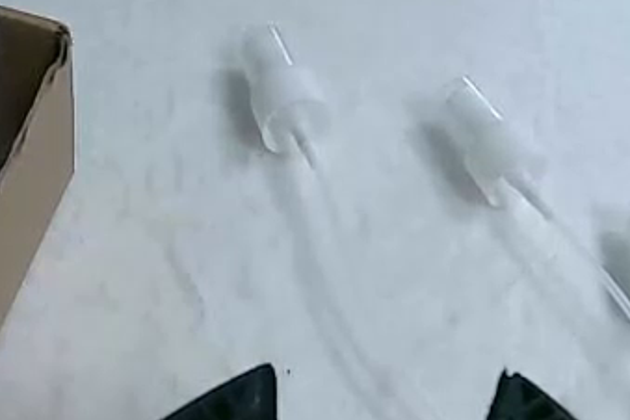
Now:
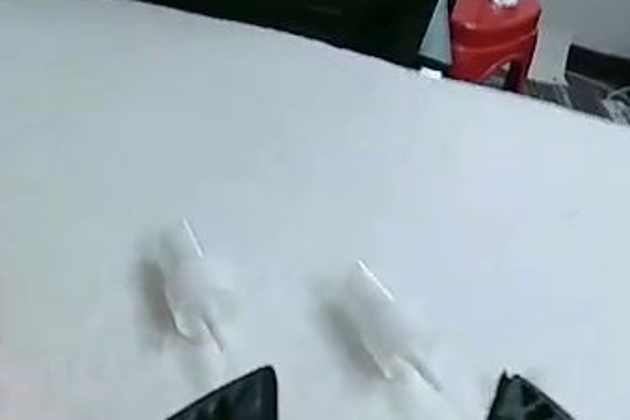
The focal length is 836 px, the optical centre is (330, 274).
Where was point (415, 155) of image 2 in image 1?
out of view
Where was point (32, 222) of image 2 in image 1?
[107, 26]
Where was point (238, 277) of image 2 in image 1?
[328, 94]
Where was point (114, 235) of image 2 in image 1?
[194, 43]
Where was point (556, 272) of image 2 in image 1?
out of view
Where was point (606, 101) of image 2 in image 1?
out of view
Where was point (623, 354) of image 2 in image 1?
out of view
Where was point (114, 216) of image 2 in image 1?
[194, 22]
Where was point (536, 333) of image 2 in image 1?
out of view
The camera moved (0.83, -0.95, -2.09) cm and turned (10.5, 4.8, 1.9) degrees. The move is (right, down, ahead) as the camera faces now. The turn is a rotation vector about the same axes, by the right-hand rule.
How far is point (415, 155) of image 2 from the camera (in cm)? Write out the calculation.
Same point in image 1: out of view, so can't triangulate
Depth by eye: about 39.9 cm
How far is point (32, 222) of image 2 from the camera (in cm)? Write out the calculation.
Same point in image 1: (107, 26)
Lens distortion: small
With the camera's turn undone = (107, 26) rotated by (-10.5, -4.8, -1.9) degrees = (34, 190)
Disparity in y = 190 - 222 = -32 px
Pixels from centre = 190 - 274 = -84 px
Depth = (focal length * move down - pixels from centre * move ahead) / disparity = (836 * (-0.95) - (-84) * (-2.09)) / (-32) = (-794.2 - 175.56) / (-32) = -969.76 / (-32) = 30.3 cm
